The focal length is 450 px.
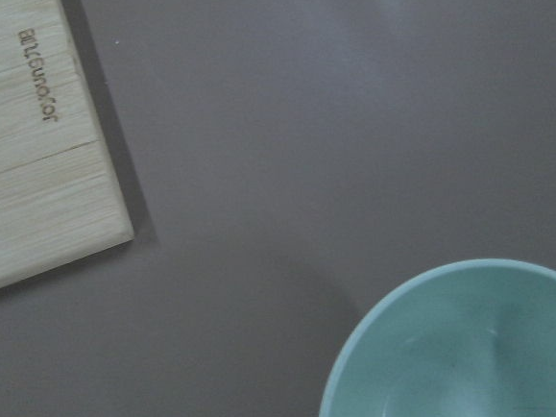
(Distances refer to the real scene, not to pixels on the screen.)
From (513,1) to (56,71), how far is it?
13.08 inches

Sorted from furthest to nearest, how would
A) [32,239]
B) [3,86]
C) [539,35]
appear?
[539,35] > [3,86] > [32,239]

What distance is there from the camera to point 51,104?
0.935 feet

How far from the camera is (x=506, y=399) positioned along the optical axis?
0.669 feet

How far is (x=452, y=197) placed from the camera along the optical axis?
0.298 m

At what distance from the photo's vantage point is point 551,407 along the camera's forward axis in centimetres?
19.3

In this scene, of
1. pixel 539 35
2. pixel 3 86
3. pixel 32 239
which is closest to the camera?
pixel 32 239

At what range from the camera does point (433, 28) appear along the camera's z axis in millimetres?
329

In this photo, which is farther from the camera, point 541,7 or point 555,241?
point 541,7

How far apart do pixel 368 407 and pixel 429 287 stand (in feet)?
0.210

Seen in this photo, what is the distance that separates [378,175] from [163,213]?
144 millimetres

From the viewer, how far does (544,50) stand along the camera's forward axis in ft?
1.075

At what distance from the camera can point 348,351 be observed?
18.6 centimetres

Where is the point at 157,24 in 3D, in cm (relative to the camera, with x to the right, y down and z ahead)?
(-8.6, -13.0, 32.0)

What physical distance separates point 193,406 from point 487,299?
17.4cm

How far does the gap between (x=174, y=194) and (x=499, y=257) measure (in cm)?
21.7

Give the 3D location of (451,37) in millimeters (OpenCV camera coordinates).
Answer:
(128, -126, 327)

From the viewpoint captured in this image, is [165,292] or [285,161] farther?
[285,161]

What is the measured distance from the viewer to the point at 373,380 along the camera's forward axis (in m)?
0.204

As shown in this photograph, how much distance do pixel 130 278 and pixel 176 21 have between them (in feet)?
0.598

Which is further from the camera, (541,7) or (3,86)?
(541,7)

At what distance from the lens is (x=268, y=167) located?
29.8 cm

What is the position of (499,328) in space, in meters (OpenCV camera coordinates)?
(0.100, 0.054, 0.199)
